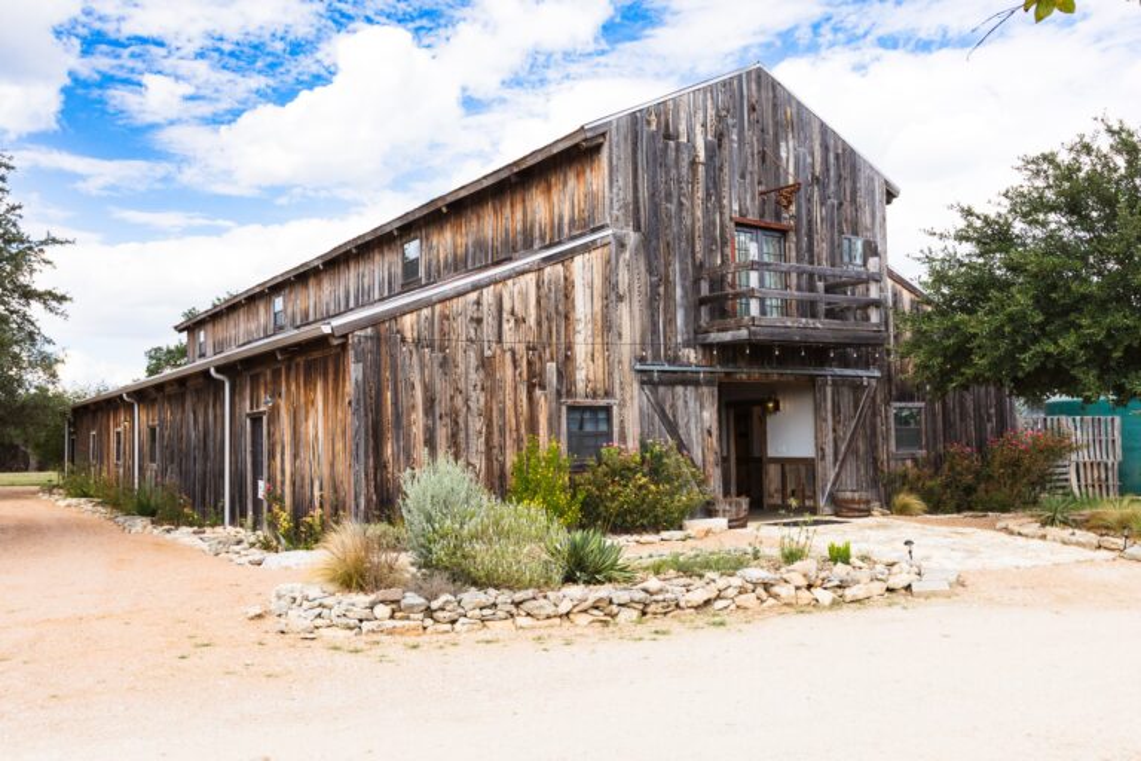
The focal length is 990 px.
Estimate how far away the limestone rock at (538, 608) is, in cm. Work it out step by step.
Opposite edges: (521, 612), (556, 606)
Actual size ≈ 35.7 cm
Apparent size = √((556 - 521)² + (612 - 606)²) = 36 px
Distance from the camera = focal length × actual size / apparent size = 990 × 35.7 / 36 = 981.8 cm
